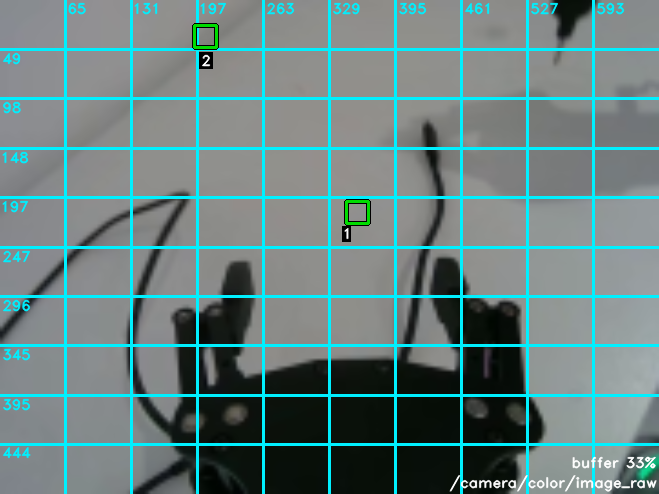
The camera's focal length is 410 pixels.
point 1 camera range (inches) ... 13.3
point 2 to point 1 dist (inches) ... 14.3
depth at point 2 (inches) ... 20.8
